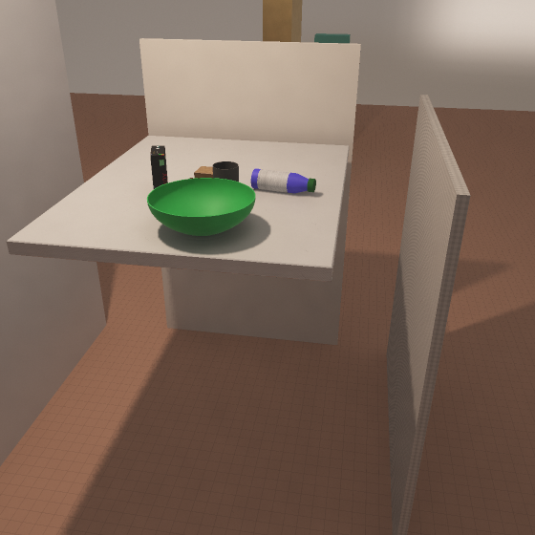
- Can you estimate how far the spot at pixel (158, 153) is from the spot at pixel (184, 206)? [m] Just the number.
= 0.149
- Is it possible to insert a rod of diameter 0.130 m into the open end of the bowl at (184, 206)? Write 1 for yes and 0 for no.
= 1
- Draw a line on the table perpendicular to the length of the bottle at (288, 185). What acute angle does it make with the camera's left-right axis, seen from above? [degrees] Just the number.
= 71
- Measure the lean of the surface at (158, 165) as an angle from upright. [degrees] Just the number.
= 0
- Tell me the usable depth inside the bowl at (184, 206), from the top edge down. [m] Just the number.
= 0.060
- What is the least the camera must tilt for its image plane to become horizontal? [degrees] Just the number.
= 62
